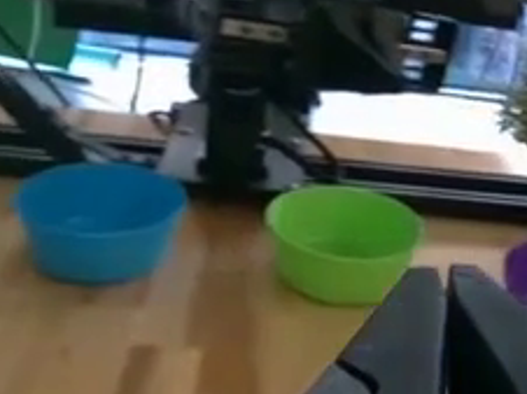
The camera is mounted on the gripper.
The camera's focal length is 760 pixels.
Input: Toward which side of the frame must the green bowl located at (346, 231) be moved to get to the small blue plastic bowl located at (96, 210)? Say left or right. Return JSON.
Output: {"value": "left"}
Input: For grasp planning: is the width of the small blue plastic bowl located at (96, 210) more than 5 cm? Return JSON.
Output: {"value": true}
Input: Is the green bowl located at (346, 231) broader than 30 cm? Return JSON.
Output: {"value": false}
